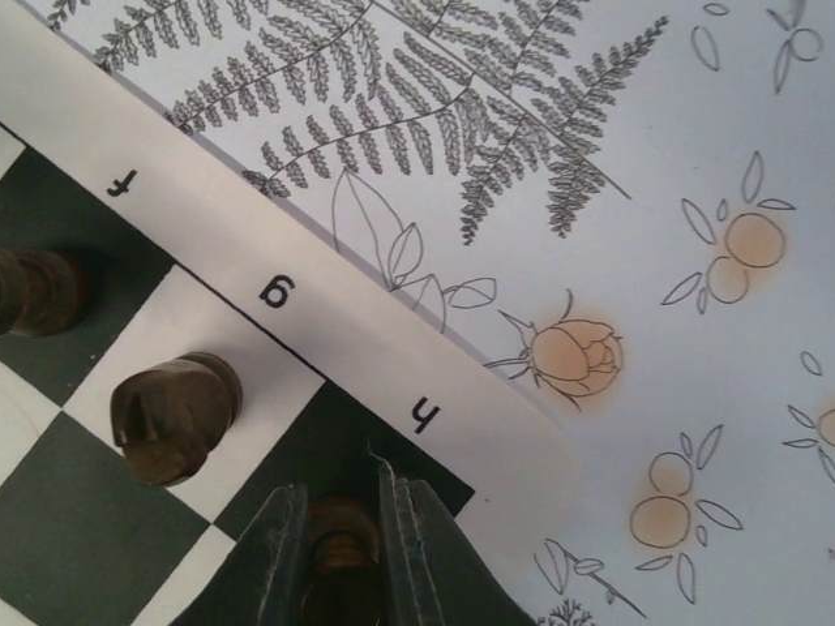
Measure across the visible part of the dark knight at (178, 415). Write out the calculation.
Physical size: about 1.6 cm
Opposite edges: (155, 366), (202, 465)
Apparent size = sqrt((202 - 155)^2 + (465 - 366)^2) = 110 px
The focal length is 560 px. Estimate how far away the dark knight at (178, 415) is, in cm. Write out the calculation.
Distance from the camera = focal length * physical size / apparent size = 560 * 1.6 / 110 = 8.1 cm
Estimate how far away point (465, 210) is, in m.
0.113
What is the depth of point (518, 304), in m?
0.114
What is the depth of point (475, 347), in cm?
11.4
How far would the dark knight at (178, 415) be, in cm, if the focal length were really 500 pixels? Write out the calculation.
Distance from the camera = focal length * physical size / apparent size = 500 * 1.6 / 110 = 7.3 cm
